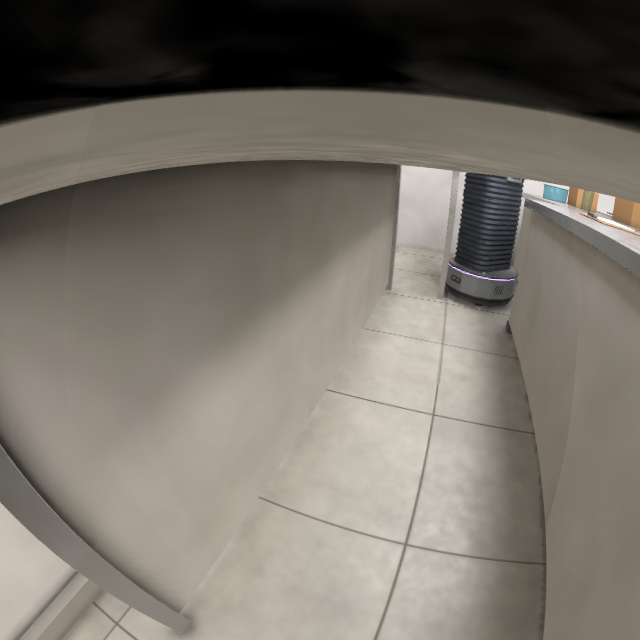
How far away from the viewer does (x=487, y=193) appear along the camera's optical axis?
1.881 metres

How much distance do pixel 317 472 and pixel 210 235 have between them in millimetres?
850

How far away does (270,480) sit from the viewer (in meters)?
0.987

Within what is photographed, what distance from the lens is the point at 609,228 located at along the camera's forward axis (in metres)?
0.856

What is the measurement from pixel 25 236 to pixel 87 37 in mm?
334

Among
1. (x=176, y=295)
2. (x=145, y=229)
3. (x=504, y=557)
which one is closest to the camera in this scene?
(x=145, y=229)

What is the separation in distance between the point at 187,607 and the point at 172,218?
91.5cm

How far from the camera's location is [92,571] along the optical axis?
287mm

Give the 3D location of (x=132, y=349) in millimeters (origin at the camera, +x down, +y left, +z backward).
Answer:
(40, 254, -394)

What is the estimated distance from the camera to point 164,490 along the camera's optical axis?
1.578ft

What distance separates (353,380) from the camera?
1.478 m

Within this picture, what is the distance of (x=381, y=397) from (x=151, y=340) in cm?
111.5

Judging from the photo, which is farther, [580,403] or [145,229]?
[580,403]

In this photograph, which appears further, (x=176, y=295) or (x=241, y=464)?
(x=241, y=464)

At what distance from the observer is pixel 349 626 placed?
21.95 inches

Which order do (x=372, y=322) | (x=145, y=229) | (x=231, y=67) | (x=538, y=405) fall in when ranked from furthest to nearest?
(x=372, y=322), (x=538, y=405), (x=145, y=229), (x=231, y=67)

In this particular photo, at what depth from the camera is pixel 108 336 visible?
352mm

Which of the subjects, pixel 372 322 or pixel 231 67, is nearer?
pixel 231 67

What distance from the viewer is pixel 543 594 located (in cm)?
53.6

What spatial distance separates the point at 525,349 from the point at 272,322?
132.4cm

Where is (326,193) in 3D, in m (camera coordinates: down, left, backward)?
(-0.384, -0.020, -0.943)

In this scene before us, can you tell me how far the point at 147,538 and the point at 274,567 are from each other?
437 mm

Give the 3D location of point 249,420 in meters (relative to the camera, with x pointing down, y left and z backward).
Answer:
(0.242, 0.170, -0.751)
